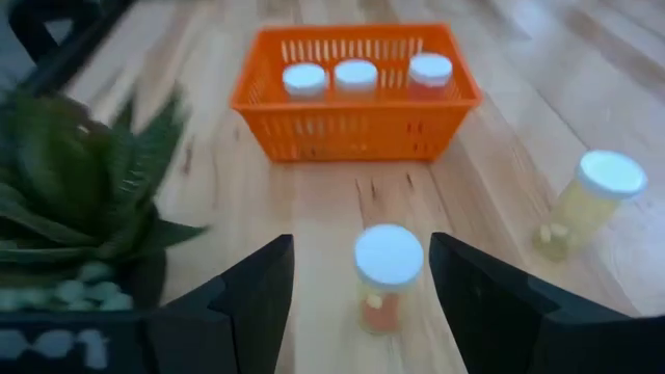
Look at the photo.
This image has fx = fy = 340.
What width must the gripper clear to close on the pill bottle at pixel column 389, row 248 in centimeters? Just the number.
2.0

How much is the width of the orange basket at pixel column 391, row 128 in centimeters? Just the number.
15.0

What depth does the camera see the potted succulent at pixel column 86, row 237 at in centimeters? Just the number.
11.8

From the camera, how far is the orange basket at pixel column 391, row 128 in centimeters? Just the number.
21.5

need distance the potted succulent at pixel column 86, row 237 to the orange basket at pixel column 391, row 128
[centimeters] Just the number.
16.7

